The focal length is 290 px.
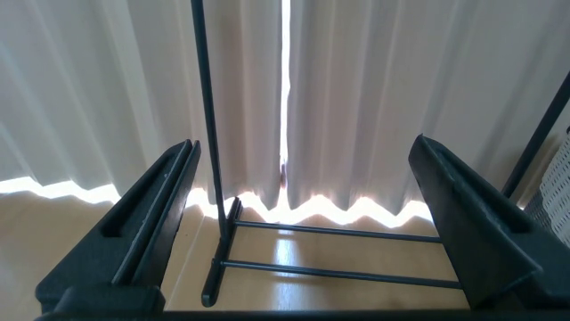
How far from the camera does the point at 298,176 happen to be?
3.296 ft

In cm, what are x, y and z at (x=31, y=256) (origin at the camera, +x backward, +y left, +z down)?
(-94.9, 81.4, 31.9)

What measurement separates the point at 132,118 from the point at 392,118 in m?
0.84

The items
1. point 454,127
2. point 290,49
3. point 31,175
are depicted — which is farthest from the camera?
point 31,175

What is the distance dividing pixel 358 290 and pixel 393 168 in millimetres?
393

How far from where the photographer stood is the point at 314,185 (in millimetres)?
1043

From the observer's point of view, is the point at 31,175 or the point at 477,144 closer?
the point at 477,144

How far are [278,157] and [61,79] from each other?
70.7cm

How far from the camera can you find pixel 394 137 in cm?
90.1

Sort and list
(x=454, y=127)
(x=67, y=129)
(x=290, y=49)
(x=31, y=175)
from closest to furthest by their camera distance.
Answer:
(x=290, y=49)
(x=454, y=127)
(x=67, y=129)
(x=31, y=175)

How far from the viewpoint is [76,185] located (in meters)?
1.18

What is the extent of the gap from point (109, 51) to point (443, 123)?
1002mm

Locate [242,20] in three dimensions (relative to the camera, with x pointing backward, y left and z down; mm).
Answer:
(-777, 103, -368)

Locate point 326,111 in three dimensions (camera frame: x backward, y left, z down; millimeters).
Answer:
(-878, -134, -140)

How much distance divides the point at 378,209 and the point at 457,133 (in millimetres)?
365

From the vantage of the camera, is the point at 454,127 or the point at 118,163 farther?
the point at 118,163

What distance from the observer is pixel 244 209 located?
1104 mm

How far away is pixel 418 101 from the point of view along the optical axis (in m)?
0.81

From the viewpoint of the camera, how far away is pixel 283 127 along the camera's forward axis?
0.92m

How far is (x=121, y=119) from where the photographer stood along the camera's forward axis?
97.7 centimetres

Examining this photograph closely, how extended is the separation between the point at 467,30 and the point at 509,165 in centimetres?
47.5

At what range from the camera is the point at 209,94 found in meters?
0.67

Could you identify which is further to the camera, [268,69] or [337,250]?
[337,250]
